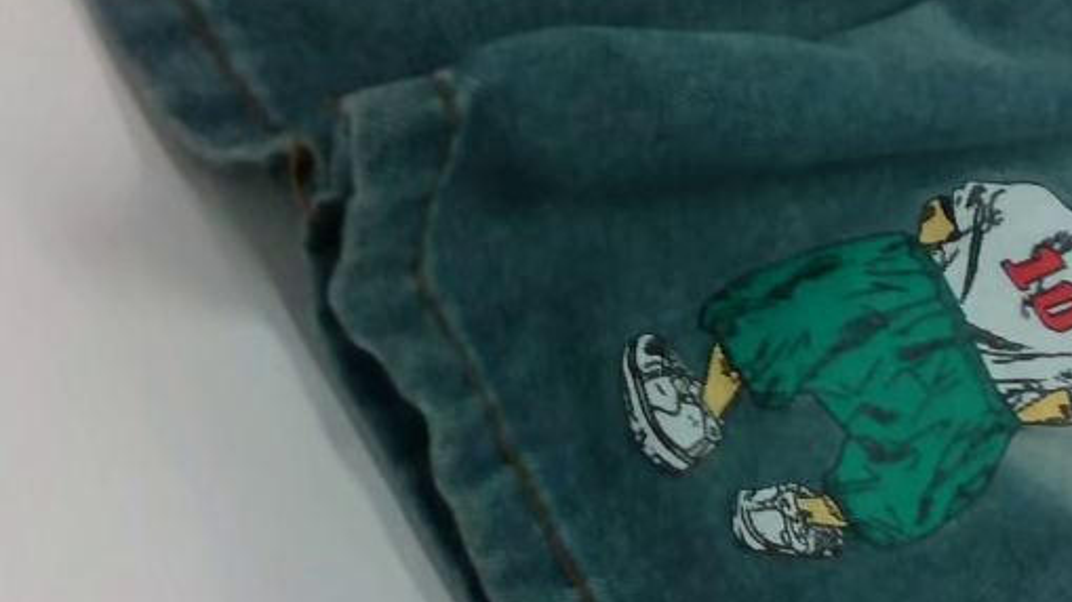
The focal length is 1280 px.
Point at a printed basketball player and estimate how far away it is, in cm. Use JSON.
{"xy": [971, 329], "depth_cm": 25.8}
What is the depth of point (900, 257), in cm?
25.6
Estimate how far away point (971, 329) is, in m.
0.258
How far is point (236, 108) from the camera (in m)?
0.205
